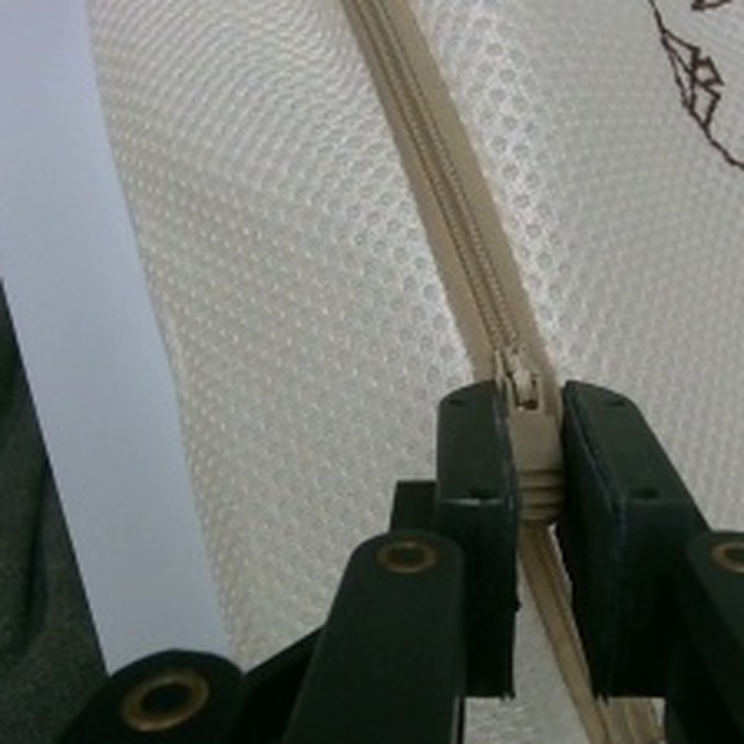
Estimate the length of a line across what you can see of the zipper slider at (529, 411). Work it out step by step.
Physical size ≈ 2.6 cm
Edges: (517, 347), (550, 523)
Size in the image = √((550 - 517)² + (523 - 347)²) = 179 px
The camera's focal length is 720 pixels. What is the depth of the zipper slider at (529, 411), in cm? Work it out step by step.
Distance from the camera = focal length · physical size / size in the image = 720 · 2.6 / 179 = 10.5 cm
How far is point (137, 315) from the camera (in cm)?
15.5
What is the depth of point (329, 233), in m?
0.14
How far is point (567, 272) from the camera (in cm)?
14.0
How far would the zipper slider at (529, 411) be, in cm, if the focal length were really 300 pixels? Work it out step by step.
Distance from the camera = focal length · physical size / size in the image = 300 · 2.6 / 179 = 4.4 cm
